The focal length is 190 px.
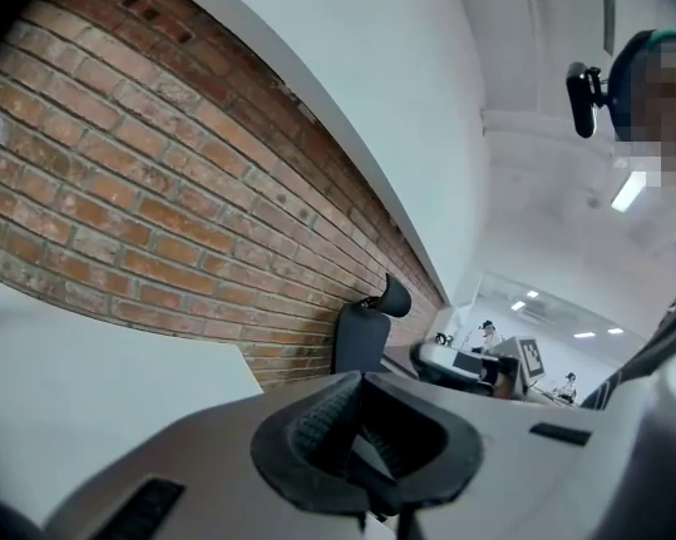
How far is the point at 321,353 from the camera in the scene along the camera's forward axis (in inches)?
33.58

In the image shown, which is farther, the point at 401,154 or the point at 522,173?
the point at 522,173

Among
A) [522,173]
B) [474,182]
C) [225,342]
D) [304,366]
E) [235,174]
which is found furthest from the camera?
[522,173]

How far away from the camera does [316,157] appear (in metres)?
0.54

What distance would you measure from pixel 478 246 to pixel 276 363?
3121 millimetres

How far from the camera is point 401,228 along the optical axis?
0.89 m

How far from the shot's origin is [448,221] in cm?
111.2

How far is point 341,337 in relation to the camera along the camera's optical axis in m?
0.69

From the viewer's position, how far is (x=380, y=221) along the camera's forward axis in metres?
0.84

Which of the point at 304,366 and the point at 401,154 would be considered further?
the point at 304,366

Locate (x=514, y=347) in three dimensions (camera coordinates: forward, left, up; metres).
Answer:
(0.168, -0.222, -0.098)

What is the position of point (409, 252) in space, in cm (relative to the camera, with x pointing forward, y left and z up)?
(115.1, -45.5, 11.6)

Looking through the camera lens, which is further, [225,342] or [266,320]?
[266,320]

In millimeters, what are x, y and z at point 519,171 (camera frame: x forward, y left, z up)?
(1513, -2108, 1228)

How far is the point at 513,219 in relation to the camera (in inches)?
86.85

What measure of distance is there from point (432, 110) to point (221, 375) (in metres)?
1.17

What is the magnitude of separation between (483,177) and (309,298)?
2.22 meters

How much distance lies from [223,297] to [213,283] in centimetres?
4.9

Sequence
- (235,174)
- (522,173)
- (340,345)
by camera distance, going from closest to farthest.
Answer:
1. (235,174)
2. (340,345)
3. (522,173)

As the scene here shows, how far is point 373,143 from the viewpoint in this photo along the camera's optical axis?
481 mm

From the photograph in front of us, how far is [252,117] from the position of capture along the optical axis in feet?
1.25

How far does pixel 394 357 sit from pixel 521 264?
2.46 m

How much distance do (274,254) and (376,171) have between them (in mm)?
412
